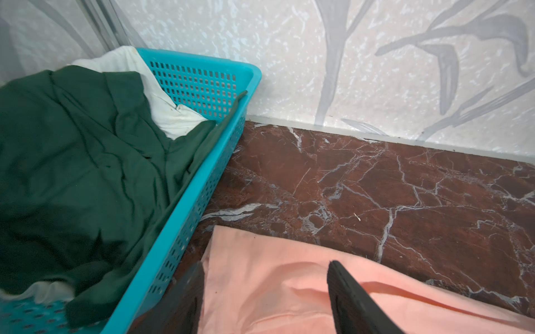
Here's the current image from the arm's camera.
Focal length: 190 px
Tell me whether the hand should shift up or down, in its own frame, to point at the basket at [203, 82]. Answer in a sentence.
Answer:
To aim directly at the basket at [203, 82], the end effector must shift, in its own frame, up.
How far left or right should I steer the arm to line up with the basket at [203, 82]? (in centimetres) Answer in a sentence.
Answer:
The horizontal offset in the image from the tool tip to the basket at [203, 82] is 10.8 centimetres to the left.
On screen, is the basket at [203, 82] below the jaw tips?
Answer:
No.
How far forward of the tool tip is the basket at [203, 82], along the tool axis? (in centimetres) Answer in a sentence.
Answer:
The axial distance from the jaws to the basket at [203, 82] is 30.3 centimetres.
